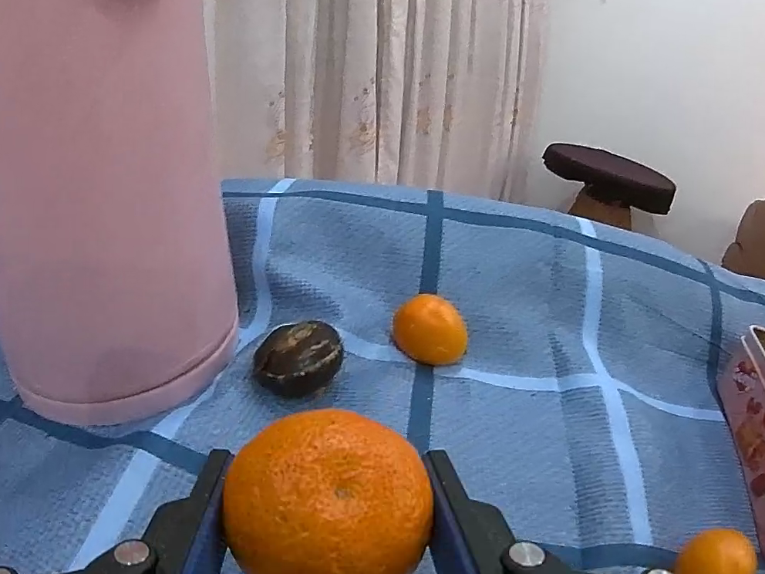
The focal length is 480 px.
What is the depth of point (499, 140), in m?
1.956
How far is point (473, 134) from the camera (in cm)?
181.1
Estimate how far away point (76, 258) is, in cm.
16.5
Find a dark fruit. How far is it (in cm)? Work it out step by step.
Position in the image: (300, 356)
Opposite edges: (253, 368), (343, 351)
Span in the image = sqrt((343 - 253)^2 + (368 - 351)^2) = 92 px
Actual span ≈ 4.3 cm
Depth = focal length * actual span / span in the image = 480 * 4.3 / 92 = 22.4 cm
